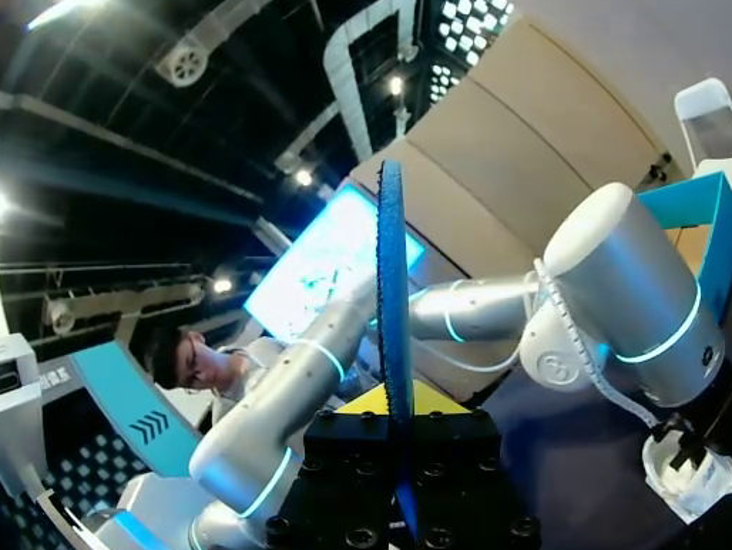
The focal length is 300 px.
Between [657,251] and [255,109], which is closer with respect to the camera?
[657,251]

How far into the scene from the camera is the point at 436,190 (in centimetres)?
206.9

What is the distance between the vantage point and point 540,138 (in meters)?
1.98

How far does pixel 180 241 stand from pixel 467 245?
18.218 ft

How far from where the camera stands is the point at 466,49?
4205 mm

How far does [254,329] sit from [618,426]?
237.5 centimetres

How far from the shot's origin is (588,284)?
0.520 feet

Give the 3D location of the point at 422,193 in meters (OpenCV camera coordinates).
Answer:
(0.385, -0.573, 2.017)

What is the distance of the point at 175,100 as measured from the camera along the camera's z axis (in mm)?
3180

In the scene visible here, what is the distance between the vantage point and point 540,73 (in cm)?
176.7

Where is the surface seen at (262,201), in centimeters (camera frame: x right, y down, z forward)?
(-232.8, -160.7, 628.7)

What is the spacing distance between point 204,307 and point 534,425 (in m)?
7.47

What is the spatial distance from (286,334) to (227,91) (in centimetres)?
413.4

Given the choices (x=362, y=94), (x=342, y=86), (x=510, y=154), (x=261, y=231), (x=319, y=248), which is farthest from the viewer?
(x=261, y=231)

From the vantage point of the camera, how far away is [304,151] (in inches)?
232.96

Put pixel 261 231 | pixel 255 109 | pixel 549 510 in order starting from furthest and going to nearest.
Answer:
pixel 261 231 > pixel 255 109 > pixel 549 510

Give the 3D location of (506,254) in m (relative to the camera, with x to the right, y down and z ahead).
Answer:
(1.026, -0.152, 2.034)

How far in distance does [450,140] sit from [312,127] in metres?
4.30

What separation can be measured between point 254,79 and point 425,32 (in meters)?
3.50

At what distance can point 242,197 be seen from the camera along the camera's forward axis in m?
5.80

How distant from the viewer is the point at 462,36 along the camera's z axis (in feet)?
13.15

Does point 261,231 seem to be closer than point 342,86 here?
No
